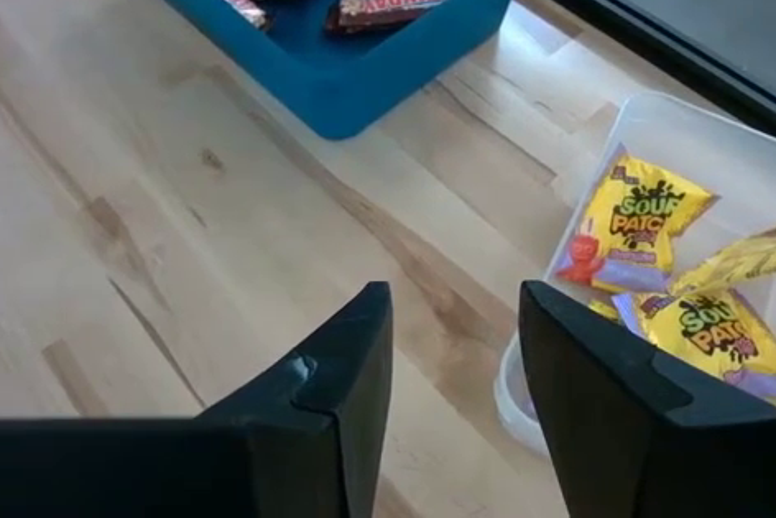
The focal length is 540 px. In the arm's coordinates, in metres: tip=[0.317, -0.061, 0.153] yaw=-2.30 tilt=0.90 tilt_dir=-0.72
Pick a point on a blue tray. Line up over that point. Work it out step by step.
Blue tray: at (438, 25)
Where the gripper would land: (447, 439)
Error right in the image ≈ -0.003 m
Error up in the image ≈ 0.219 m
Image right, in the arm's axes = (cos(yaw), sin(yaw)) = (cos(-2.30), sin(-2.30)) = (-0.666, -0.746)
Image up, in the arm's axes = (-sin(yaw), cos(yaw)) = (0.746, -0.666)
Move = error right * image right + error up * image up = -0.003 * (-0.666, -0.746) + 0.219 * (0.746, -0.666) = (0.165, -0.144) m
Target = tip + move = (0.317, -0.061) + (0.165, -0.144) = (0.482, -0.205) m
Distance to move = sqrt(0.165^2 + (-0.144)^2) = 0.219 m
Lined up to begin with (within 0.02 m)? 0.219 >= 0.02, so no
